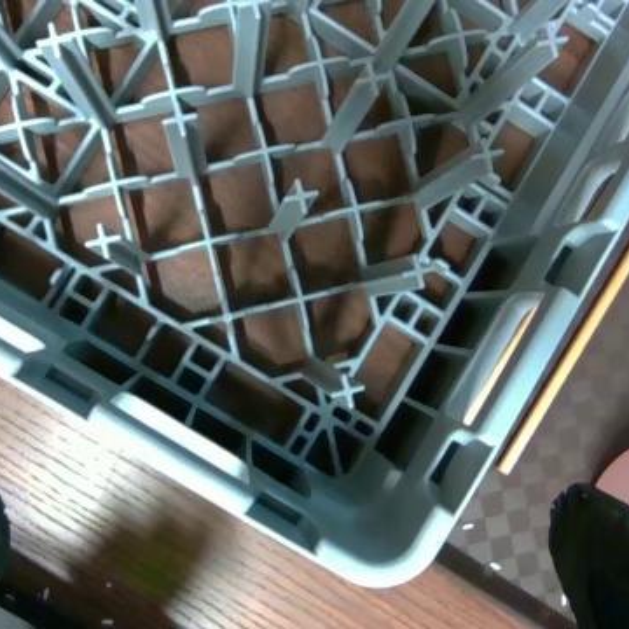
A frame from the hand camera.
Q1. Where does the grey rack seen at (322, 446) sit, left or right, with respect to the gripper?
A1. Right.

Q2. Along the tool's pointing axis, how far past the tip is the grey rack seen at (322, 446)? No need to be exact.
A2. 16 centimetres.

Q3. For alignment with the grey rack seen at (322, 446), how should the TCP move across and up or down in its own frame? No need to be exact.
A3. Right: 3 centimetres; down: 12 centimetres.

